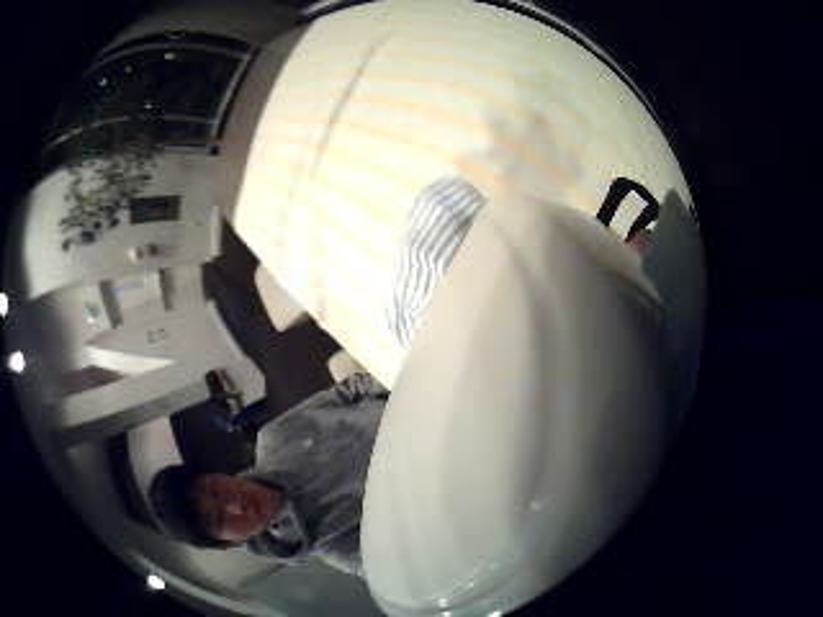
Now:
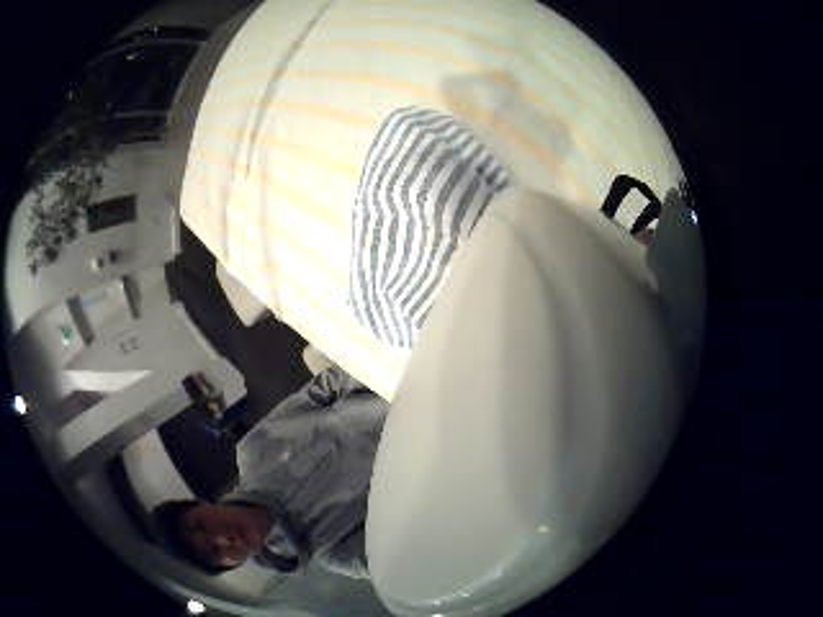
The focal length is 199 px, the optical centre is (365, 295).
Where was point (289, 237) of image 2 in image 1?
[338, 264]
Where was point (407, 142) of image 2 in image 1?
[431, 217]
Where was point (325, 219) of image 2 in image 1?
[369, 254]
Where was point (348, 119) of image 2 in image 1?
[391, 178]
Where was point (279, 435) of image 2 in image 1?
[304, 424]
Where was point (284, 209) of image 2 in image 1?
[336, 241]
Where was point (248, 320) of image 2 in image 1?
[281, 324]
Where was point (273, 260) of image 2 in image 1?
[323, 280]
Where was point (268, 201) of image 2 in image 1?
[323, 233]
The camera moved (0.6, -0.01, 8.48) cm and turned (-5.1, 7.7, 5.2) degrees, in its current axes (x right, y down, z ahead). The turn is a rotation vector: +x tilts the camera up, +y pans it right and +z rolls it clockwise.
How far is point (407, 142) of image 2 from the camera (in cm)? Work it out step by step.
Match in image 1: (431, 217)
Lens distortion: too large to triangulate
Depth: about 11.7 cm
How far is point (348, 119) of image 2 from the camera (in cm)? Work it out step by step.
Match in image 1: (391, 178)
Lens distortion: too large to triangulate
Depth: about 19.4 cm
